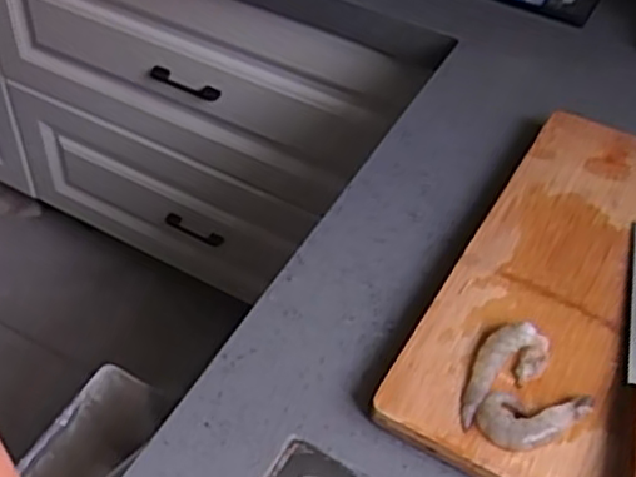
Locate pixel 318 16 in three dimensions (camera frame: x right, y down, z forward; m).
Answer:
(-0.002, -0.243, 0.947)

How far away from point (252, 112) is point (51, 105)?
395 mm

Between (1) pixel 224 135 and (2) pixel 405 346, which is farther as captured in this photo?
(1) pixel 224 135

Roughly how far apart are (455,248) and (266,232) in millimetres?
616

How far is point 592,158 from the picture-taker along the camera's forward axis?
74.2 centimetres

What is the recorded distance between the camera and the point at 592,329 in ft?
2.052

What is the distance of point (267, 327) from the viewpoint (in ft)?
2.087

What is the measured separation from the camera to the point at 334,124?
3.526 feet

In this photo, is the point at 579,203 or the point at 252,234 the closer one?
the point at 579,203

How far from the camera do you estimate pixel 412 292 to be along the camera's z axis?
0.670 metres

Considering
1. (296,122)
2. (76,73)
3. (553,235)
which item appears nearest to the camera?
(553,235)

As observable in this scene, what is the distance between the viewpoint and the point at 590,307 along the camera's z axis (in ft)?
2.089

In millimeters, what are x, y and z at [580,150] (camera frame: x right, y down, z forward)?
(222, -73, 747)

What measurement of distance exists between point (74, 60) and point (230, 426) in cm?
80.4

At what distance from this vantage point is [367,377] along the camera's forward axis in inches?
23.69

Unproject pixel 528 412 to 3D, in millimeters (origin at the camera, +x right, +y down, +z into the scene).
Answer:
(141, 118, 567)

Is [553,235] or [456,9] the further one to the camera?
[456,9]

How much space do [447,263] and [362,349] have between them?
0.118 metres

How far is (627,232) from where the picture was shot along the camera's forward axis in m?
0.690

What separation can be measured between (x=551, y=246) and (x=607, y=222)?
0.061 meters

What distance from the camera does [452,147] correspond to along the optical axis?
0.779 m

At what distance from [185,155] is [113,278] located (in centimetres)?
49.1

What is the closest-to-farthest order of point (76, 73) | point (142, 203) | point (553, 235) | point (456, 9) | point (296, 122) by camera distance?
1. point (553, 235)
2. point (456, 9)
3. point (296, 122)
4. point (76, 73)
5. point (142, 203)
